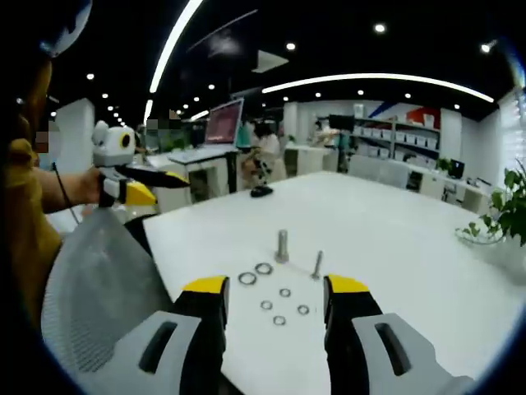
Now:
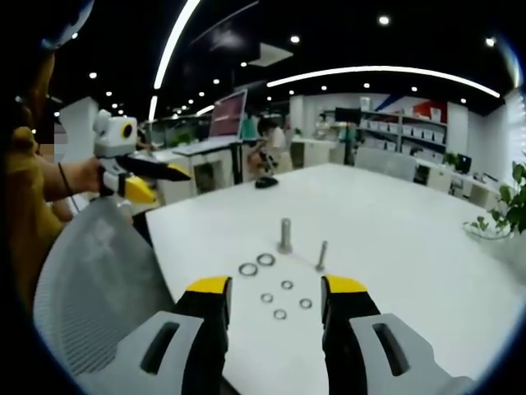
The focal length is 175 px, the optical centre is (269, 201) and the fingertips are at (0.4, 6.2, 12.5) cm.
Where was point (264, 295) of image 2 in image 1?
[263, 303]
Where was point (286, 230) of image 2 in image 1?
[283, 240]
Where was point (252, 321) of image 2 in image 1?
[252, 327]
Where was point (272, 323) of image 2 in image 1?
[272, 329]
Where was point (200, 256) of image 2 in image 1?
[198, 265]
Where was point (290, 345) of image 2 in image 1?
[289, 349]
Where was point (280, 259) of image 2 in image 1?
[278, 268]
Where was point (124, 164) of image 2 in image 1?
[123, 172]
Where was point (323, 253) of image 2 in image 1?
[319, 262]
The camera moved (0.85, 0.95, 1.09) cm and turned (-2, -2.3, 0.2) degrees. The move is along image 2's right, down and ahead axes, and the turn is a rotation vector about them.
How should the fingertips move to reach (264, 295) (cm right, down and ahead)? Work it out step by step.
In image 1: (263, 303)
Lens distortion: too large to triangulate
Depth by eye ≈ 23.3 cm
Right of the camera ≈ -0.8 cm
Down from the camera ≈ 14.0 cm
Offset = (right, down, depth) - fingertips = (-0.8, 14.0, 23.3) - (0.4, 6.2, 12.5) = (-1.2, 7.8, 10.8) cm
Between the fingers? no
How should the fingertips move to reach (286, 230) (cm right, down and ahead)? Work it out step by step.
In image 1: (283, 240)
Lens distortion: small
Without the rotation = (283, 240) rotated by (2, 2.3, -0.2) degrees = (290, 234)
Disparity in x = 290 - 286 = 4 px, too small to triangulate
Depth by eye ≈ 31.5 cm
Right of the camera = (x - centre x) · depth / focal length = (286 - 269) · 31.5 / 175 = 3.1 cm
Down from the camera = (y - centre y) · depth / focal length = (230 - 201) · 31.5 / 175 = 5.2 cm
Offset = (right, down, depth) - fingertips = (3.1, 5.2, 31.5) - (0.4, 6.2, 12.5) = (2.7, -1.0, 19.0) cm
Between the fingers? no
